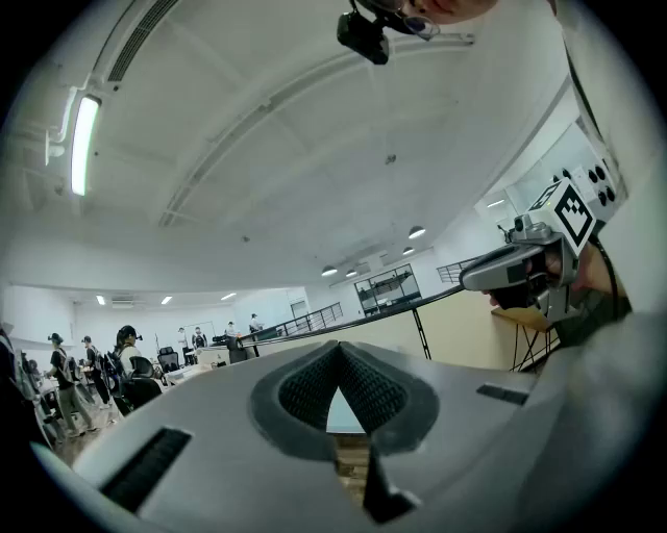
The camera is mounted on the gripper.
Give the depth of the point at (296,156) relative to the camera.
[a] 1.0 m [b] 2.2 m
b
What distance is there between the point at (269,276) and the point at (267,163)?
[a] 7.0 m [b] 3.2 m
b
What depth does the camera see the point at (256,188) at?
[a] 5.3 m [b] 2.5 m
b
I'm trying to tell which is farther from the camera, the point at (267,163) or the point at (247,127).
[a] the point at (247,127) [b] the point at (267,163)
b
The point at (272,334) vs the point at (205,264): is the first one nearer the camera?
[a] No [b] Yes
a
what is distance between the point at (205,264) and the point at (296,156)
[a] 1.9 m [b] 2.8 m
b
